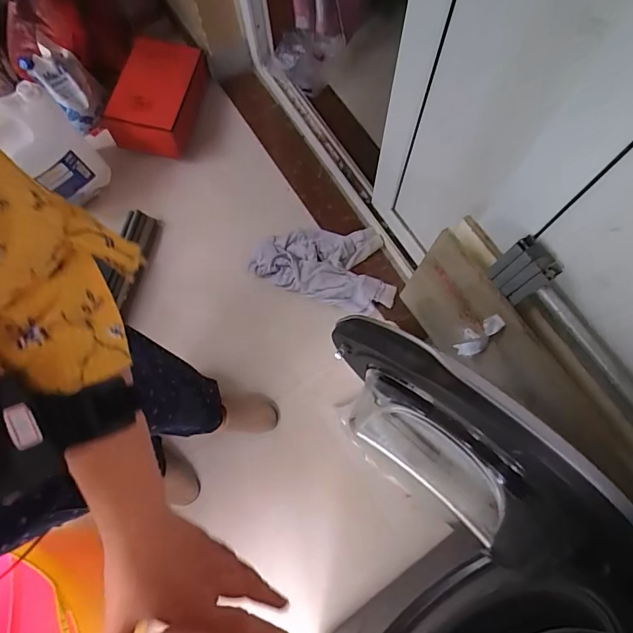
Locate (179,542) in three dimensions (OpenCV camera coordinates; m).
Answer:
(-0.106, 0.175, 0.330)

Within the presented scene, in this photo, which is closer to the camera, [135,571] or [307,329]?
[135,571]

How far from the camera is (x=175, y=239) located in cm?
166.9

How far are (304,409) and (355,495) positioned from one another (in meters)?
0.25

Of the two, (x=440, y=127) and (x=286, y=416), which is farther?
(x=286, y=416)

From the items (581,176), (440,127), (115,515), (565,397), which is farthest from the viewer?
(440,127)

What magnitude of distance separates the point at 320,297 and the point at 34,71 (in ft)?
3.47

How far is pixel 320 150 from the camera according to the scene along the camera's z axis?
1407mm

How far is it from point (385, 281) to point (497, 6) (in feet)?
2.34

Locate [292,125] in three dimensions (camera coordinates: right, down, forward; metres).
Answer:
(-0.081, -0.643, 1.435)

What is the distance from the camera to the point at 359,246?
1.26 m

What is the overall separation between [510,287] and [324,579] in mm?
902

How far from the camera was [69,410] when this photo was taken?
275 mm

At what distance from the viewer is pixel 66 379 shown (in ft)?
0.91

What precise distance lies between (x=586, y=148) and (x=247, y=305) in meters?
1.00

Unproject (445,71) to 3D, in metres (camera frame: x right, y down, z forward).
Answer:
(0.226, -0.431, 0.750)

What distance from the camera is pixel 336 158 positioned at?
1361mm

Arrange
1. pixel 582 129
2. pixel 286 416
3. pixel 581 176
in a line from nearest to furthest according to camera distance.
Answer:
pixel 582 129
pixel 581 176
pixel 286 416

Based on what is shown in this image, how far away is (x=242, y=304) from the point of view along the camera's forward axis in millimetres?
1331

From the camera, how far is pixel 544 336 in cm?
66.1

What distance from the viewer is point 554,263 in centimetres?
59.7

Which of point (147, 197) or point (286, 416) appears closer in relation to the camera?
point (286, 416)

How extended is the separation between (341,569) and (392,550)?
0.14 metres
